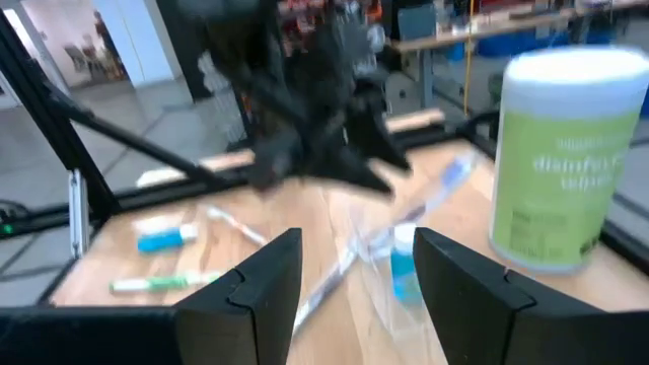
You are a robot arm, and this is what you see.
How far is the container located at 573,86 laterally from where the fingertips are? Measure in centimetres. 18.3 cm to the right
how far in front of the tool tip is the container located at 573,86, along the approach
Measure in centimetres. about 17.0 cm
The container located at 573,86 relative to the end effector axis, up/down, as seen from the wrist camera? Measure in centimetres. 3.8 cm up
